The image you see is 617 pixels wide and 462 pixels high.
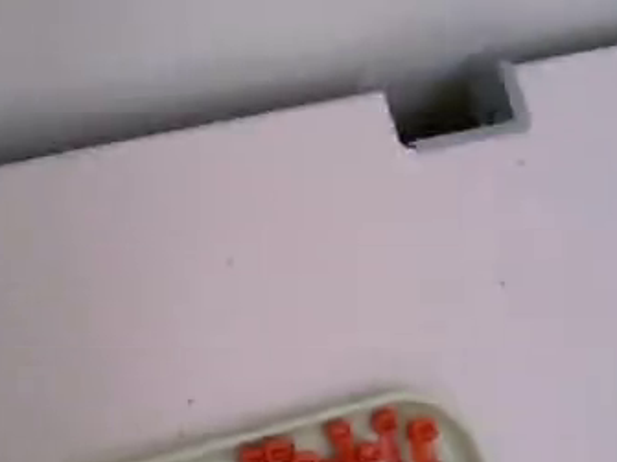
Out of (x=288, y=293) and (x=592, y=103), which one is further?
(x=592, y=103)

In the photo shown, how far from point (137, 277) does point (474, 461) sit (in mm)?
156

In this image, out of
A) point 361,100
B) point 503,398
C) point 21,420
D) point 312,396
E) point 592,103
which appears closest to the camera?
point 21,420

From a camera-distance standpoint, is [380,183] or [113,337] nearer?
[113,337]

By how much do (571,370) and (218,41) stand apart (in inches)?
8.14

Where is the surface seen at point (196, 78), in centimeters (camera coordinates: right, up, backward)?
(-4.9, 6.5, -31.2)

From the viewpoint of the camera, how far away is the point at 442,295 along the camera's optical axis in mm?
319

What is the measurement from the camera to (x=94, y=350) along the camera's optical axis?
10.81 inches

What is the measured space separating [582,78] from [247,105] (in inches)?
6.39

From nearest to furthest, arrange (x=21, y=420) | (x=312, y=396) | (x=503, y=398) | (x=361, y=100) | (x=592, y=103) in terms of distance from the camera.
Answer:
(x=21, y=420), (x=312, y=396), (x=503, y=398), (x=361, y=100), (x=592, y=103)

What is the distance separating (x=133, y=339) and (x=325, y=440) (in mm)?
86

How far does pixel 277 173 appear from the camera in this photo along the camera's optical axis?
316 mm

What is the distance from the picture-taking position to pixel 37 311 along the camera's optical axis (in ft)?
0.90

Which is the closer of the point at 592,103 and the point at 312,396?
the point at 312,396

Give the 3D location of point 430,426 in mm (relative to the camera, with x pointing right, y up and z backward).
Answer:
(48, -78, -288)

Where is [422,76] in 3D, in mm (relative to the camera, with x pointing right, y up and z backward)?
(53, 73, -361)

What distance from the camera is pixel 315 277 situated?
307mm

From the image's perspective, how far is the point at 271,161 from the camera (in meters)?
0.32

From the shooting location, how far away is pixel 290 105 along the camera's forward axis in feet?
1.18

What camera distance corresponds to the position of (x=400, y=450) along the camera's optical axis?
0.953 ft

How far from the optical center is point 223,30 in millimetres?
284

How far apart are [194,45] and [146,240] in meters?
0.08
